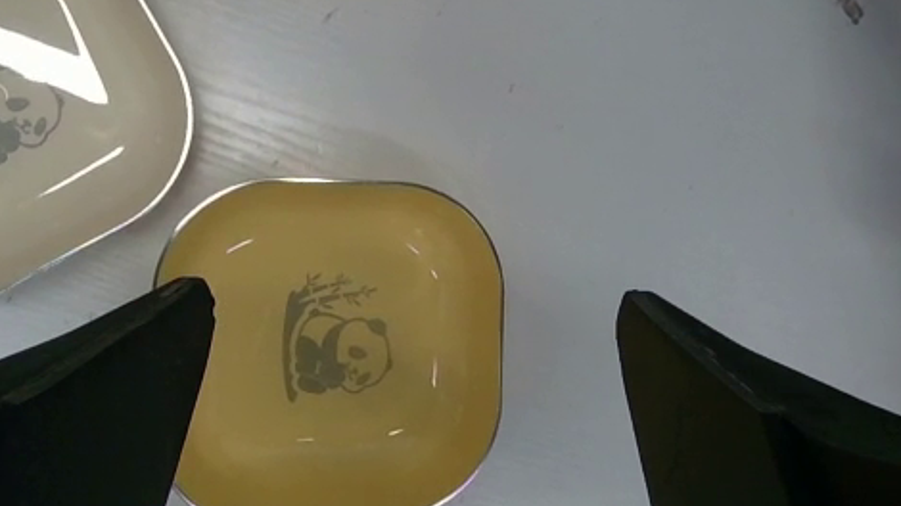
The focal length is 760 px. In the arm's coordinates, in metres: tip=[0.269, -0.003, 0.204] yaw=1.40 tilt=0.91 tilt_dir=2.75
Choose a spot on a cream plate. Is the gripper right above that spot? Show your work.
Cream plate: pixel (12, 114)
Where the gripper would land: (312, 252)
Offset right in the picture ≈ -0.121 m
Offset up in the picture ≈ 0.056 m
Picture right, in the arm's axes = (cos(yaw), sin(yaw)) = (cos(1.40), sin(1.40)) = (0.170, 0.985)
Picture up, in the arm's axes = (-sin(yaw), cos(yaw)) = (-0.985, 0.170)
Move = offset right × picture right + offset up × picture up = -0.121 × (0.170, 0.985) + 0.056 × (-0.985, 0.170) = (-0.076, -0.110) m
Goal = tip + move = (0.269, -0.003) + (-0.076, -0.110) = (0.193, -0.113) m
Distance to move = √((-0.076)² + (-0.110)²) = 0.134 m
Lined up (within 0.02 m)? 0.134 ≥ 0.02, so no
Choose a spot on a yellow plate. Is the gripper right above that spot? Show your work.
Yellow plate: pixel (349, 401)
Where the gripper would land: (312, 252)
Offset right in the picture ≈ 0.017 m
Offset up in the picture ≈ -0.068 m
Picture right, in the arm's axes = (cos(yaw), sin(yaw)) = (cos(1.40), sin(1.40)) = (0.170, 0.985)
Picture up, in the arm's axes = (-sin(yaw), cos(yaw)) = (-0.985, 0.170)
Move = offset right × picture right + offset up × picture up = 0.017 × (0.170, 0.985) + (-0.068) × (-0.985, 0.170) = (0.070, 0.005) m
Goal = tip + move = (0.269, -0.003) + (0.070, 0.005) = (0.339, 0.002) m
Distance to move = √(0.070² + 0.005²) = 0.070 m
Lined up (within 0.02 m)? 0.070 ≥ 0.02, so no
